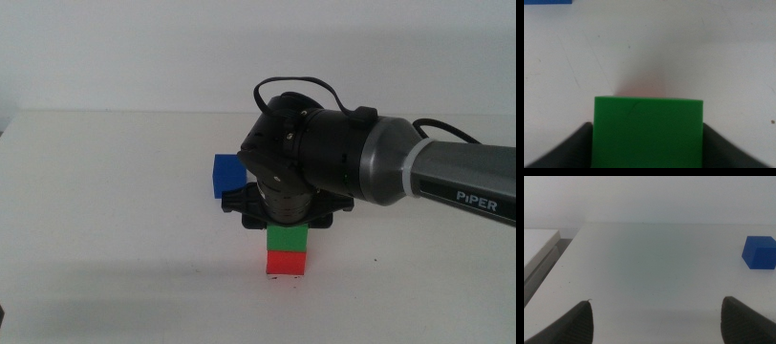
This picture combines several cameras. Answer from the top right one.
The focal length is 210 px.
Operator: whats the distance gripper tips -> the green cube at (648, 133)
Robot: roughly 2.1 centimeters
